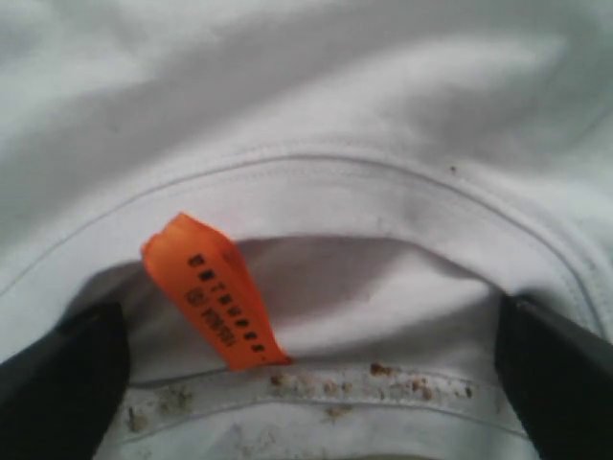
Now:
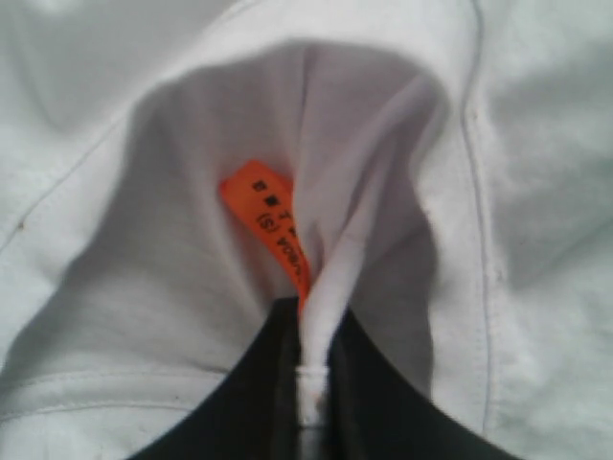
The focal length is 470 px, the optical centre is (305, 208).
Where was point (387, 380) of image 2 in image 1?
on the gripper
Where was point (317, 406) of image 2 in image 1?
moved
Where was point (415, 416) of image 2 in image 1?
on the gripper
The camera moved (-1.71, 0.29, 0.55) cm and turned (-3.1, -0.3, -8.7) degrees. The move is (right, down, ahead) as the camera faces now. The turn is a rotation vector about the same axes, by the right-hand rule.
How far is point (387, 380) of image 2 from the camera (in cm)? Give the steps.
Same point in image 1: it moves with the camera, so can't triangulate
Estimated depth ≈ 7.9 cm
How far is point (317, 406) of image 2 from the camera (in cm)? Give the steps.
Same point in image 1: it moved, so can't triangulate
Estimated depth ≈ 8.6 cm
